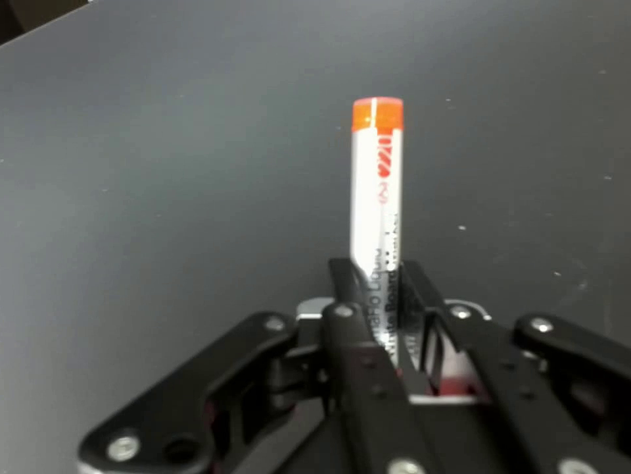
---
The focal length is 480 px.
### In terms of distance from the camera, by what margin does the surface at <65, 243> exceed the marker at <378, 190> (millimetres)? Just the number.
48

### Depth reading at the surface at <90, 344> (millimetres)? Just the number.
209

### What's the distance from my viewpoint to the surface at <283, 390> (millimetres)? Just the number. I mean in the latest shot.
119

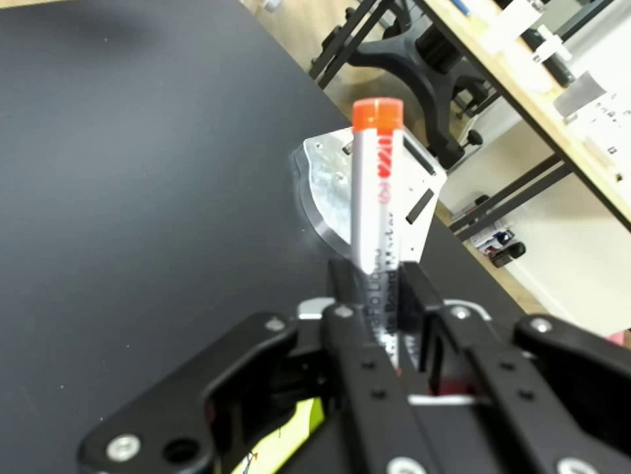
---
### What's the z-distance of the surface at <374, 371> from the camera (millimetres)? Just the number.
95

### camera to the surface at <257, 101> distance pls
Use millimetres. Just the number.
561

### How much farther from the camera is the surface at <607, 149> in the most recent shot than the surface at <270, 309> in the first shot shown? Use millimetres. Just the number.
1268

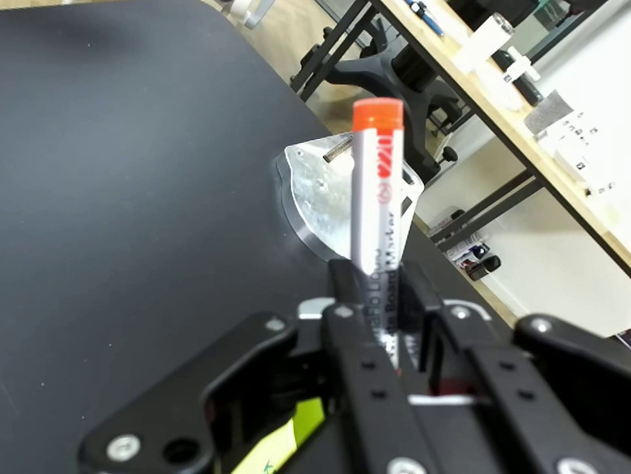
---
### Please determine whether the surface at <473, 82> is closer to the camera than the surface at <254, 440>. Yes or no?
no

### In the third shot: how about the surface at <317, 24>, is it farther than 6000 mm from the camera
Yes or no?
no

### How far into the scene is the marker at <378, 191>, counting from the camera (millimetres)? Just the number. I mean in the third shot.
163

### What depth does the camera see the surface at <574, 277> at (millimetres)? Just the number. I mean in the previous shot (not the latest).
2174

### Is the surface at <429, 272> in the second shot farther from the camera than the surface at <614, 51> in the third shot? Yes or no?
no

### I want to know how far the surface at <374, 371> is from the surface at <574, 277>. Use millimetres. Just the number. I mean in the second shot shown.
2365

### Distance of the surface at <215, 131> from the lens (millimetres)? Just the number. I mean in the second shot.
493

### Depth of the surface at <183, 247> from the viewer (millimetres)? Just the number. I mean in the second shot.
397

